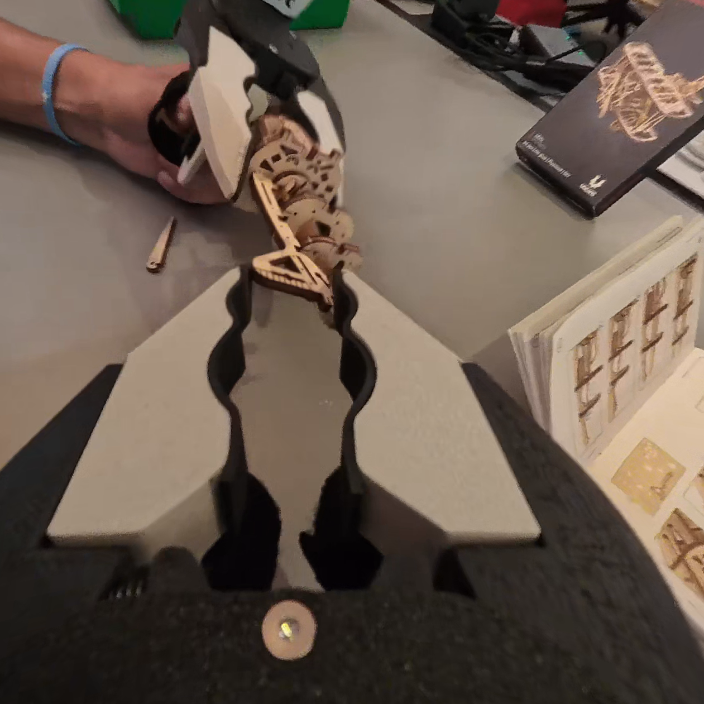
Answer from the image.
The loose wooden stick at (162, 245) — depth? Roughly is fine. 27 centimeters.
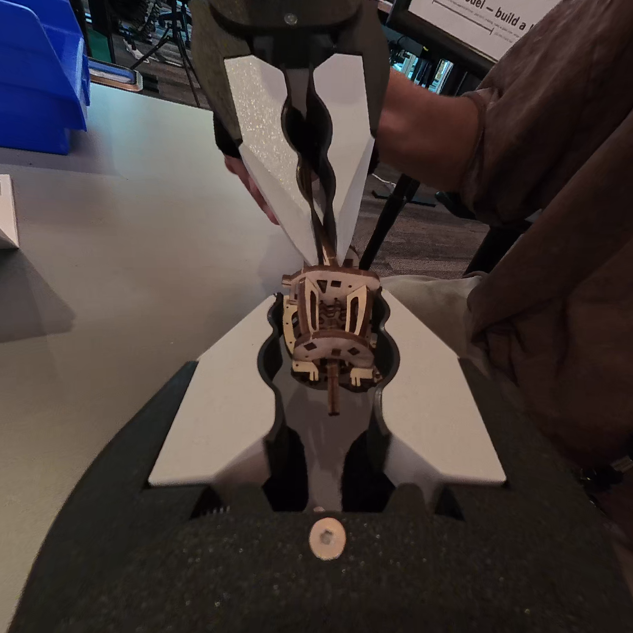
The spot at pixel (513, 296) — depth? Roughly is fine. 31 centimeters.
